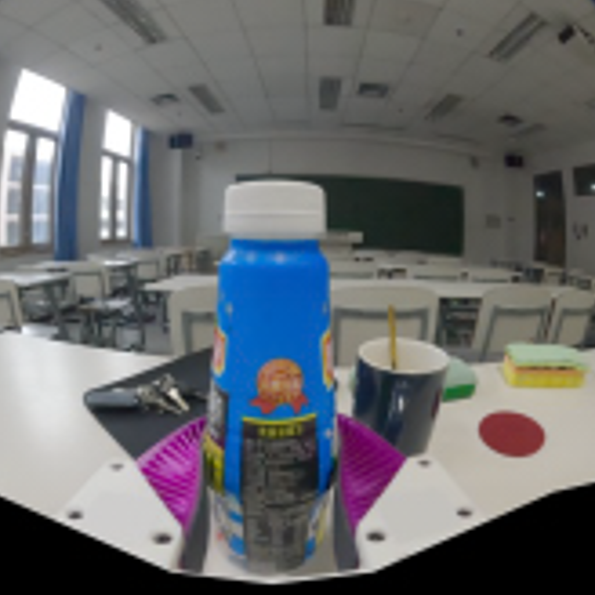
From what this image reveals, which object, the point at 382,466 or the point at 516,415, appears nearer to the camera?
the point at 382,466

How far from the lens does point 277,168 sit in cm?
529.2

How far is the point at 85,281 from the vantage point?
77.15 inches

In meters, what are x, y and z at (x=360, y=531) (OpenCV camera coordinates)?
(0.019, 0.063, 0.067)

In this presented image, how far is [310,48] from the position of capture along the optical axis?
2.532 metres

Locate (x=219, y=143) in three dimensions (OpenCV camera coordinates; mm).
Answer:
(-1389, -2844, 5233)

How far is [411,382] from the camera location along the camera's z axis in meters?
0.202

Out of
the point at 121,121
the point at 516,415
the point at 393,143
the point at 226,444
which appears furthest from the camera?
the point at 393,143

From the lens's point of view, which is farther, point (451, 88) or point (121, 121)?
point (121, 121)

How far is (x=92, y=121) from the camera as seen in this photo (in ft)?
10.170

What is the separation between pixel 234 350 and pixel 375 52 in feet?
11.927

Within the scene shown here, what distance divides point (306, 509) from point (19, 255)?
3.675m

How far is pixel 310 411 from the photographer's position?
105 millimetres

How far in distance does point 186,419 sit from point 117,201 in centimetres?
505.5

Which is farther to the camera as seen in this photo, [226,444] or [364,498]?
[226,444]

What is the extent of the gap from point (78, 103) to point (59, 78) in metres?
0.554

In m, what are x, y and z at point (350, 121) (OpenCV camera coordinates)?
(0.922, -2.905, 4.648)

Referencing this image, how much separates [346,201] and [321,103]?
177.4 centimetres

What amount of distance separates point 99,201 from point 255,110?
2677mm

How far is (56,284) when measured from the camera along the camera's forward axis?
1.418 m

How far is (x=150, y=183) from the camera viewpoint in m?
4.880

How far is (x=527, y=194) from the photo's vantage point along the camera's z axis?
485.4 cm

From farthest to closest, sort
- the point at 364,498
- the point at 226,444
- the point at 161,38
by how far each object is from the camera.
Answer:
the point at 161,38 → the point at 226,444 → the point at 364,498
